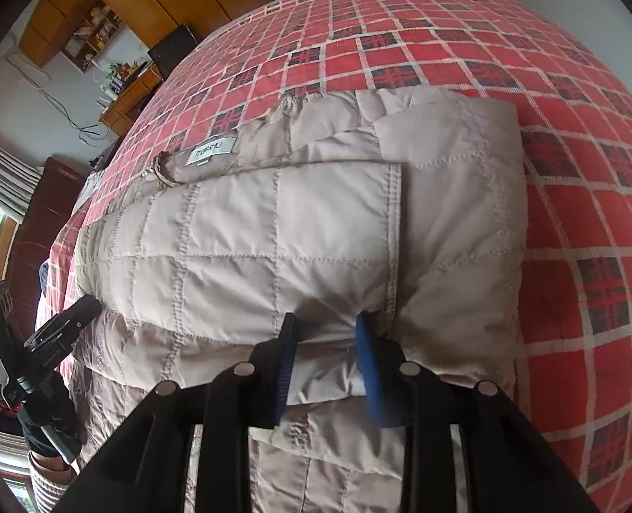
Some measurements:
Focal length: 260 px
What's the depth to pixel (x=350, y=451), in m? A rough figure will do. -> about 0.09 metres
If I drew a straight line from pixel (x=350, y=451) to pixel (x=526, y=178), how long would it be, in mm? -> about 179 millimetres
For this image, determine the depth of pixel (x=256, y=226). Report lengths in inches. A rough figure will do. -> about 5 inches
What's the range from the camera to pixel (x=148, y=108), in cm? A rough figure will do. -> about 47 centimetres
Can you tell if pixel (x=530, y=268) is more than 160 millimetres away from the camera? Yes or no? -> no
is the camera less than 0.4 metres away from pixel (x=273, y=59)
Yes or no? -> yes
